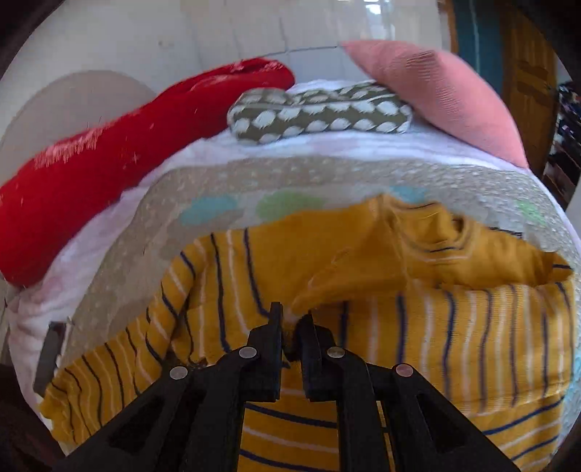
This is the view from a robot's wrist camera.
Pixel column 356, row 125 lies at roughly 39 centimetres from the camera.
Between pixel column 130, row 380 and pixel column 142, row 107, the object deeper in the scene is pixel column 142, row 107.
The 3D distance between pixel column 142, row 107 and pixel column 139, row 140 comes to 11 centimetres.
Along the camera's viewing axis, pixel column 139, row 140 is 40 centimetres out.
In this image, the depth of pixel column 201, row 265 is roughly 22 centimetres.
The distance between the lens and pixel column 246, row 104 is 38 centimetres.
